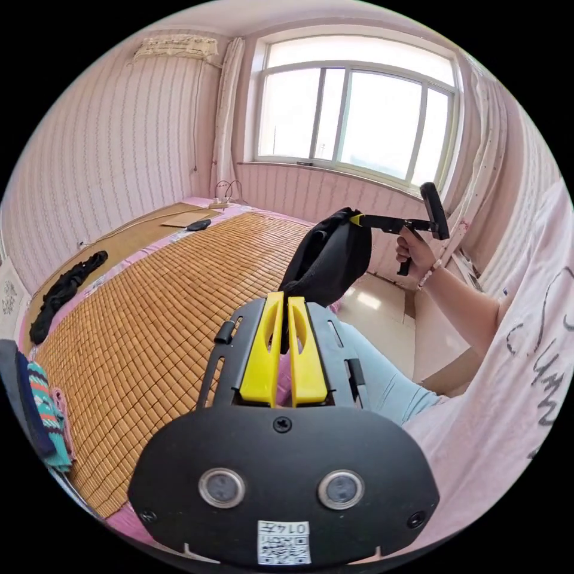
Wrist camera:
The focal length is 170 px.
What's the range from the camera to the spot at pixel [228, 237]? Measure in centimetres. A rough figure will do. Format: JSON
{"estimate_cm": 102}

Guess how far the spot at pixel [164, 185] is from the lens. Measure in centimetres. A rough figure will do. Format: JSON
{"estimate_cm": 149}

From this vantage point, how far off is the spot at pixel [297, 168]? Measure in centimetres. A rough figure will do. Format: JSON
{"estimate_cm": 161}

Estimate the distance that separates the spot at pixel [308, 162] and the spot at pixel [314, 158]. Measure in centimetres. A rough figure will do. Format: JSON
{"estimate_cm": 11}

